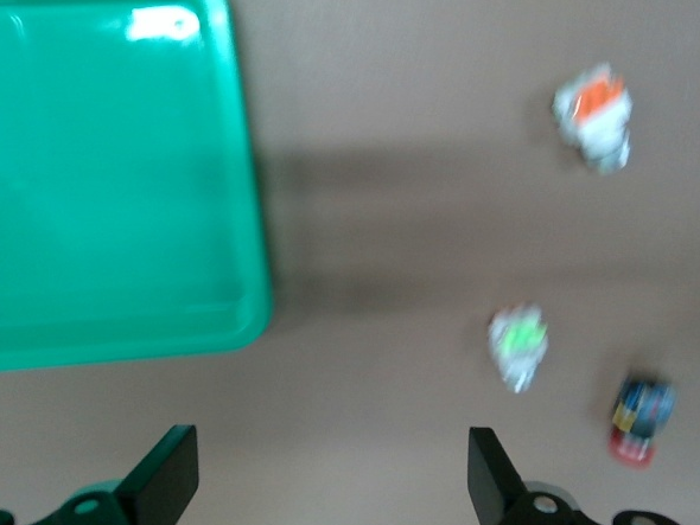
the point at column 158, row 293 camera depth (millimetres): 369
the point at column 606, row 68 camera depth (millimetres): 328
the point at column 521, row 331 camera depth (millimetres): 384
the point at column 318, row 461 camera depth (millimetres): 449
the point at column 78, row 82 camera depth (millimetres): 309
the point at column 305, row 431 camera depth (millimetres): 434
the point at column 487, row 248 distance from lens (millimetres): 375
